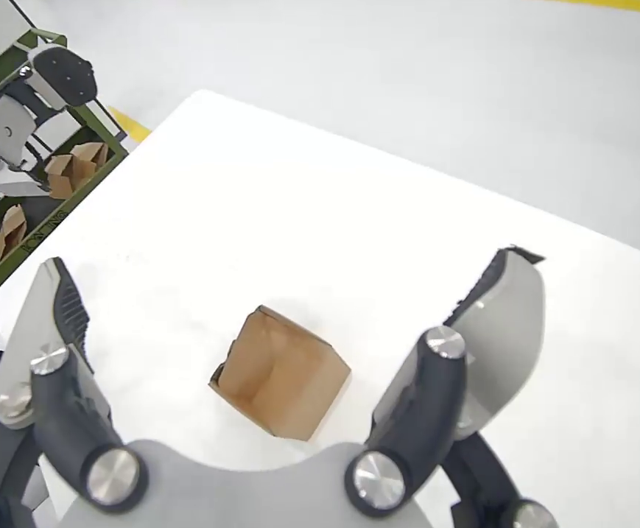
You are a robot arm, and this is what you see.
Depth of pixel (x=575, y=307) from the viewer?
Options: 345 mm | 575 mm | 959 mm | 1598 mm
345 mm
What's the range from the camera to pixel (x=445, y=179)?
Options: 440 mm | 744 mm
440 mm
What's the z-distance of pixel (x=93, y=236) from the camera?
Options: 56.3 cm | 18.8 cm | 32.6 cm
56.3 cm
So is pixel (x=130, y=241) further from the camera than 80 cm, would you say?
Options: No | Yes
No
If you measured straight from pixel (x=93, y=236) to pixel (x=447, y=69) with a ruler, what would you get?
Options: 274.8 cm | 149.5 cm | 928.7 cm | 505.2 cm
149.5 cm
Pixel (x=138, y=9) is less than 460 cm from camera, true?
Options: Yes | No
Yes
